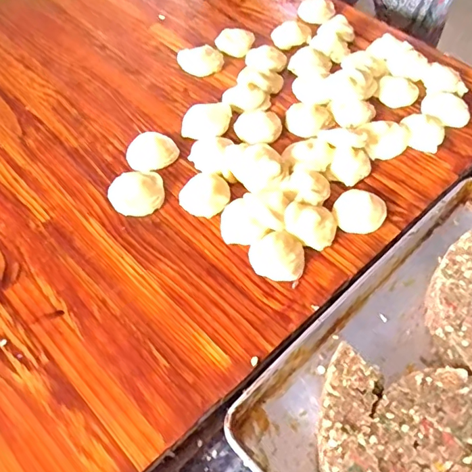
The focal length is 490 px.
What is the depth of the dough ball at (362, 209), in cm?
76.1
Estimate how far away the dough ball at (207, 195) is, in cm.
77.5
